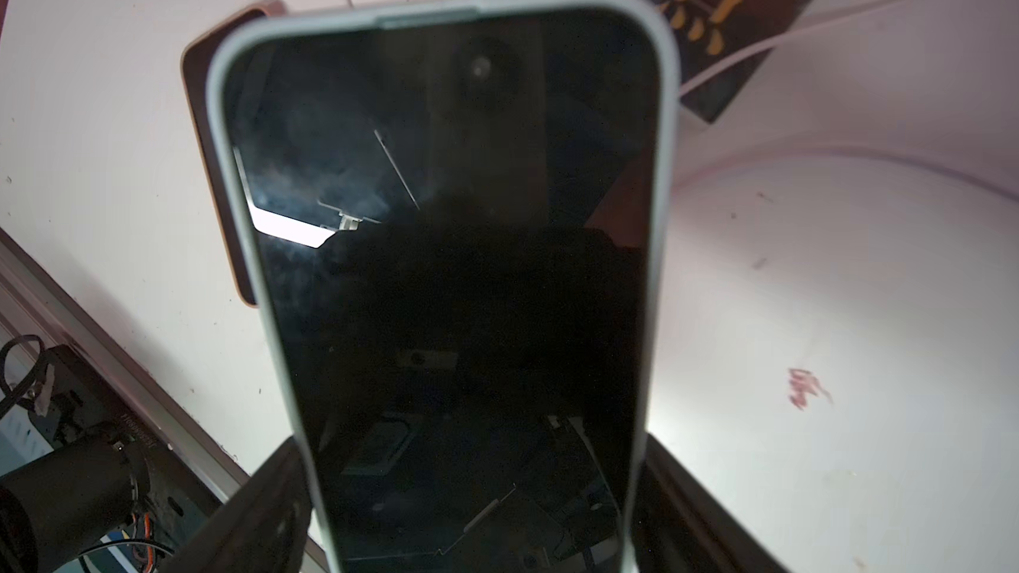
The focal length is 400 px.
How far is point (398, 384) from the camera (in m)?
0.080
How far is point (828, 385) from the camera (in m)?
0.158
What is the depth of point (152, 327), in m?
0.280
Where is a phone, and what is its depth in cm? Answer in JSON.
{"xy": [445, 143], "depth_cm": 6.4}
